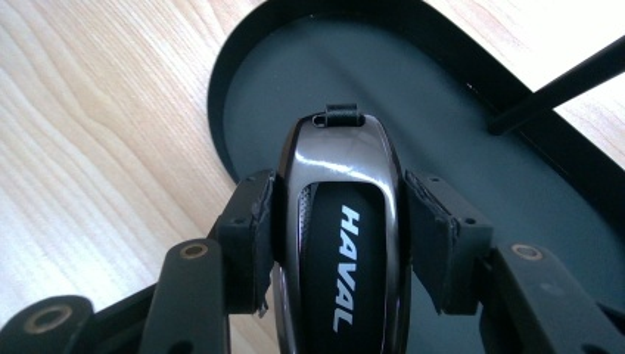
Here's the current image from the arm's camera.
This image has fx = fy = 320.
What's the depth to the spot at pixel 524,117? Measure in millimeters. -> About 170mm from the camera.
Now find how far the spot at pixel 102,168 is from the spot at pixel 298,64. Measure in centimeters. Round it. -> About 14cm.
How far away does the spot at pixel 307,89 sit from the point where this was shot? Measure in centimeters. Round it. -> Approximately 21cm.
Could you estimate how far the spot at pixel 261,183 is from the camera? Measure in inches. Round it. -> Maybe 4in.
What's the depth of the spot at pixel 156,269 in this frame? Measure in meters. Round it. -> The spot at pixel 156,269 sits about 0.19m away.
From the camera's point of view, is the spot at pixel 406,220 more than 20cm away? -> nope
